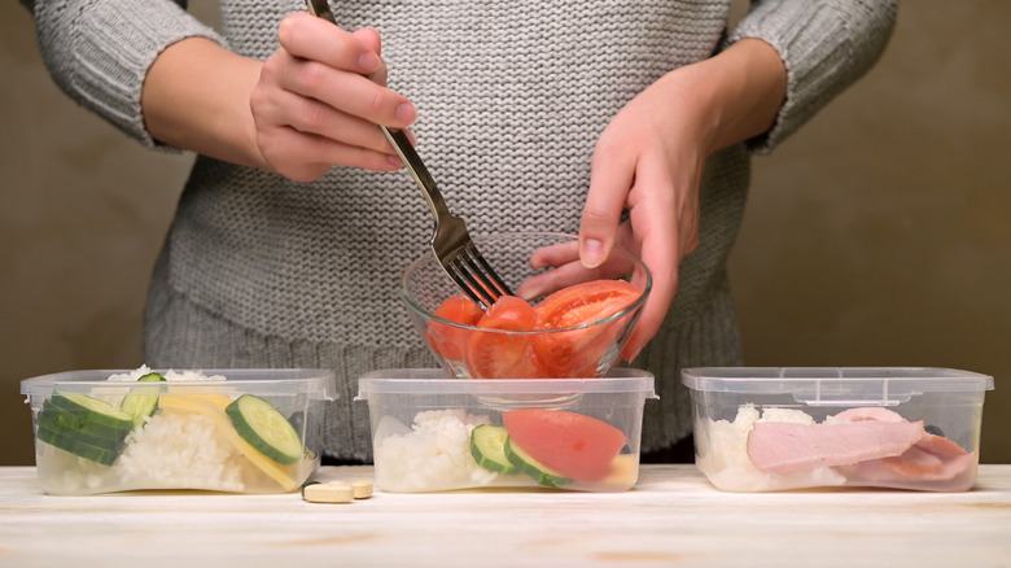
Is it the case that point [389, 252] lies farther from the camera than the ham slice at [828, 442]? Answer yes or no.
Yes.
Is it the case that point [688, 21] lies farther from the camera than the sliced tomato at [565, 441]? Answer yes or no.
Yes.
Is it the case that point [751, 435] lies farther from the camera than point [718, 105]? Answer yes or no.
No.
